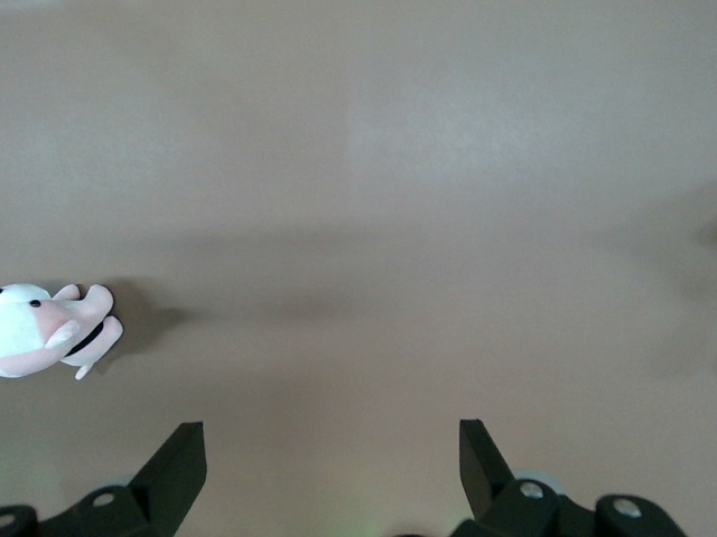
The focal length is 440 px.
From where the picture was taken, the puppy plush near 50,330 is about 54 centimeters away.
From the viewpoint of this photo, the spot at pixel 528,65 is 55 centimeters away.
The camera is separated from the spot at pixel 27,158 by 63 centimeters.
Seen from the camera, the spot at pixel 19,436 lies at a depth of 73 centimeters.
